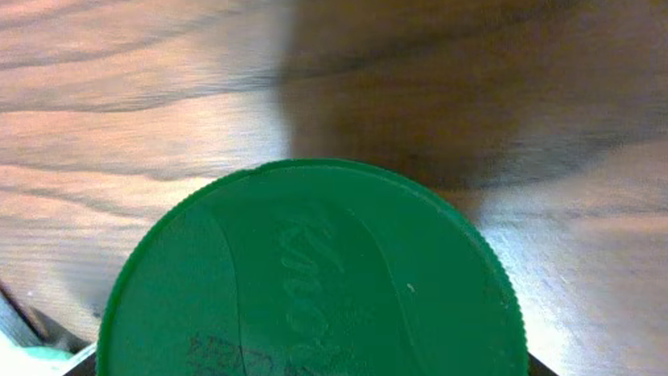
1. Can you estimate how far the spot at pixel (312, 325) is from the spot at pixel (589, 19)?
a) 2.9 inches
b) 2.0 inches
a
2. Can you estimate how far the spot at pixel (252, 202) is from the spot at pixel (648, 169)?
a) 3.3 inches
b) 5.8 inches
a
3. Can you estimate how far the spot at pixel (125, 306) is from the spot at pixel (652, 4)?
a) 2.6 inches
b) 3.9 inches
b
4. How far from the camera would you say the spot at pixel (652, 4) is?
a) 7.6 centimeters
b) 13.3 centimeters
a
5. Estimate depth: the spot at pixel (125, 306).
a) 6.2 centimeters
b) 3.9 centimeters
a
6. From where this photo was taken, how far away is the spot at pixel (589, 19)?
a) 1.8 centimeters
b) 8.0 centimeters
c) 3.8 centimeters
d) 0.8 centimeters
b
